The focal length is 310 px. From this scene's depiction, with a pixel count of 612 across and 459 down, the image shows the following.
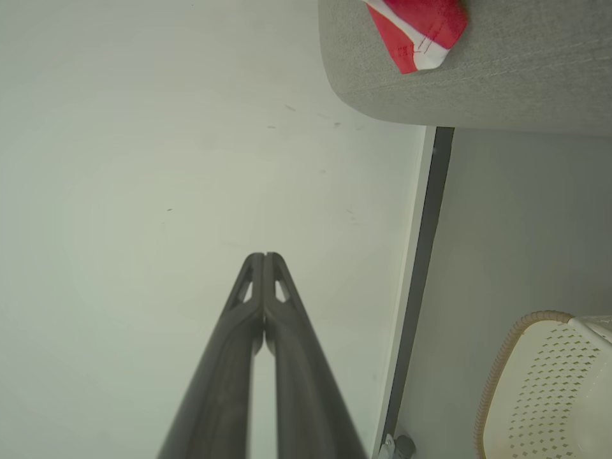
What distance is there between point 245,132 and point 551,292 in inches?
23.05

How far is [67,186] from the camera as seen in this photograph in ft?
1.808

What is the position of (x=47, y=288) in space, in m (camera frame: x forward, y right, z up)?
(0.607, -0.570, -0.127)

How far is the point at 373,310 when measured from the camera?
0.818 meters

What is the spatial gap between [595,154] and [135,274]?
817 millimetres

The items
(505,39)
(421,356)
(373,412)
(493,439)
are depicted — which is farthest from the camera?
(373,412)

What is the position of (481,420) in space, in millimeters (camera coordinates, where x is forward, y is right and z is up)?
(452, 260, -282)

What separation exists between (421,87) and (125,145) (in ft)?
1.710

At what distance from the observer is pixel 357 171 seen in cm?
67.1

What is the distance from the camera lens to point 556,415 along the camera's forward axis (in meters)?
0.462

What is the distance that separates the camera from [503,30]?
167 millimetres

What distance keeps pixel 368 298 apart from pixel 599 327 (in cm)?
50.4

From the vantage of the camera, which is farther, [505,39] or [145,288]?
[145,288]

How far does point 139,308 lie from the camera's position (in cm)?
67.2

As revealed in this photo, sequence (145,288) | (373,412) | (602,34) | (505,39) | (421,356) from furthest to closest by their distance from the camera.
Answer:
(373,412), (421,356), (145,288), (505,39), (602,34)

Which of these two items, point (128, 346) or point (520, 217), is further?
point (128, 346)

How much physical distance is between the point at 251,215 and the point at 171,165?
0.186m

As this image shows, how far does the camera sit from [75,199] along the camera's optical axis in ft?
1.844

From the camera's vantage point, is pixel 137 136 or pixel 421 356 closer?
pixel 137 136

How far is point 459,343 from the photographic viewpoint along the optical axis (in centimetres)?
70.6

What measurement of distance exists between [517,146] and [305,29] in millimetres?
414

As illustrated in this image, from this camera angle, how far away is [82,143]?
534 millimetres

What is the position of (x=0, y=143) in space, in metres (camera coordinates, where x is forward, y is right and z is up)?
(0.498, -0.552, 0.160)
